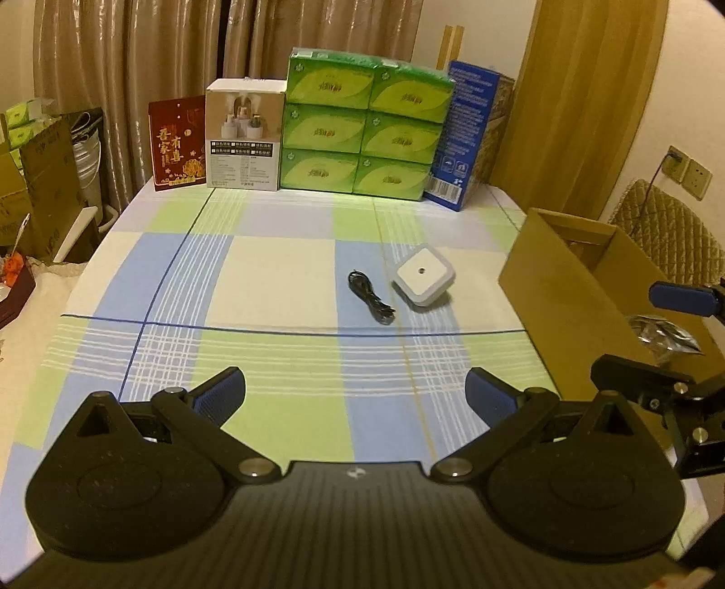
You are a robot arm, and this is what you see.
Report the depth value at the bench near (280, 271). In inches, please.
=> Around 16.3 inches
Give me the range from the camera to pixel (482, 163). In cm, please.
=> Around 64.1 centimeters
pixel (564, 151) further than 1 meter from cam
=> No
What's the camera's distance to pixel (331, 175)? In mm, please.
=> Around 563 millimeters
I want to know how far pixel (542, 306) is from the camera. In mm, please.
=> Around 370 millimeters
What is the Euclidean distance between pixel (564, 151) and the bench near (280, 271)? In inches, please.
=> Around 31.0 inches
